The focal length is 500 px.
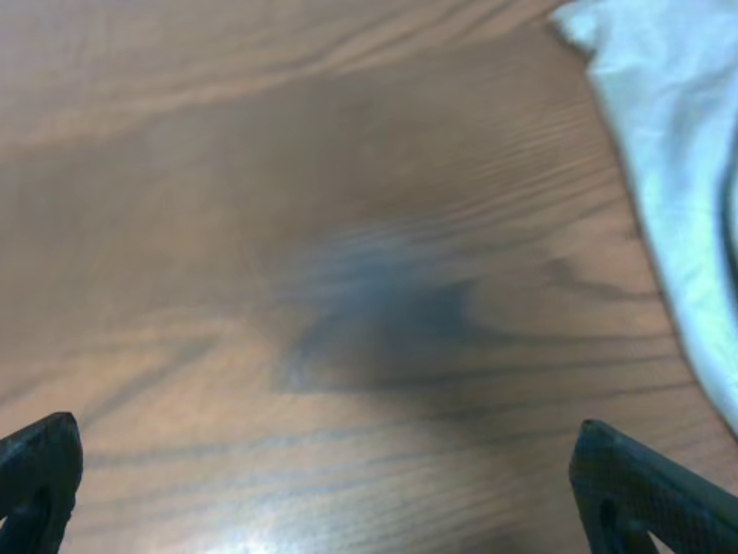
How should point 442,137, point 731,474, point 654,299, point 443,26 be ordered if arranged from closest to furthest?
point 731,474
point 654,299
point 442,137
point 443,26

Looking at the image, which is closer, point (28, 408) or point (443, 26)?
point (28, 408)

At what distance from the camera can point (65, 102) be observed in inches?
14.43

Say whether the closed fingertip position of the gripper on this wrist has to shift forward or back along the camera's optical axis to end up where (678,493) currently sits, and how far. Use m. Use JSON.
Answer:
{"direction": "back", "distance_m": 0.022}

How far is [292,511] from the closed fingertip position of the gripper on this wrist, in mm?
187

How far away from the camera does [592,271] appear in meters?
0.302

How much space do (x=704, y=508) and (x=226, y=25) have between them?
16.77 inches

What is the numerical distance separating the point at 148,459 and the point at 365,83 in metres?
0.285

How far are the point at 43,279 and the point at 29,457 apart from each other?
0.287 meters

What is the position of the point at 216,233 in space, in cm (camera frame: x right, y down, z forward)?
(-10.0, -2.9, 32.0)

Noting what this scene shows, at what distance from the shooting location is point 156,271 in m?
0.311

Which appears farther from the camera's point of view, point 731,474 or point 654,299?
point 654,299

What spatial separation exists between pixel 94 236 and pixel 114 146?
2.86 inches

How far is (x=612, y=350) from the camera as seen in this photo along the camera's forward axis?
0.285m

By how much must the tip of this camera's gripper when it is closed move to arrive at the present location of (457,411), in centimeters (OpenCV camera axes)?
(5.6, 3.8, 18.0)

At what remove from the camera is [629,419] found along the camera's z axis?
10.68 inches

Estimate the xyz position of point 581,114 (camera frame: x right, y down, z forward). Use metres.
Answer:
(0.141, -0.108, 0.344)

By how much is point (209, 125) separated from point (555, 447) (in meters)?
0.303

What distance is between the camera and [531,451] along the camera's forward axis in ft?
0.874

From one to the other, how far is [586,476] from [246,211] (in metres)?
0.272

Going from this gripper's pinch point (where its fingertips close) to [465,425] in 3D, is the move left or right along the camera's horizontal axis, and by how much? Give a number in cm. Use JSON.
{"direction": "right", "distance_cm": 5.9}

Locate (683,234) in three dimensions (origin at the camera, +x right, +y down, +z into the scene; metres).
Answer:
(0.177, -0.024, 0.296)

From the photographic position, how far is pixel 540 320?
29.2 cm

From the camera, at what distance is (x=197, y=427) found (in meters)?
0.274

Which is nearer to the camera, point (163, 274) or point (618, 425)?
point (618, 425)

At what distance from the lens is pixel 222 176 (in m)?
0.337

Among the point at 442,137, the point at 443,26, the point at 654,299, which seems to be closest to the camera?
the point at 654,299
